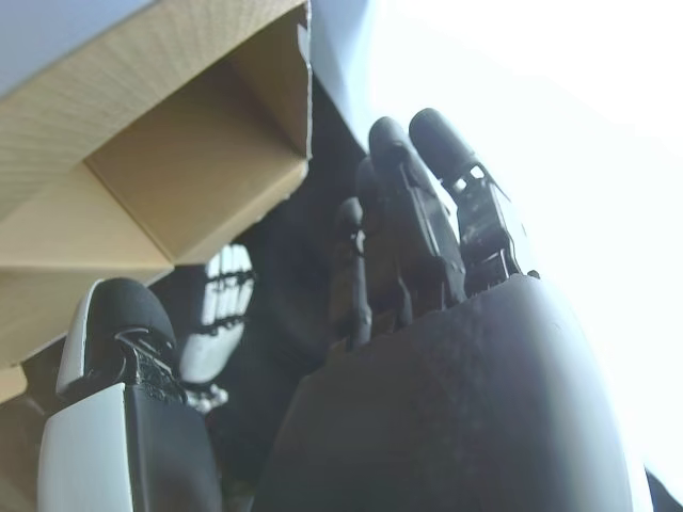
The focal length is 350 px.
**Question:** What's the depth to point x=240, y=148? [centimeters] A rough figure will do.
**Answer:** It's about 28cm away.

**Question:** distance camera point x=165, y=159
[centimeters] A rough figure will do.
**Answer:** The camera is 27cm from point x=165, y=159.

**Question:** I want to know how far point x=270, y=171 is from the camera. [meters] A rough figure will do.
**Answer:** Point x=270, y=171 sits about 0.29m away.

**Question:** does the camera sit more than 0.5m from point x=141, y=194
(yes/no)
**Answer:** no

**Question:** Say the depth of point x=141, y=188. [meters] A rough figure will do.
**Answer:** Its depth is about 0.26m.

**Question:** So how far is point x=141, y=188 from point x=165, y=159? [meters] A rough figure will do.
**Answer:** Somewhere around 0.03m.

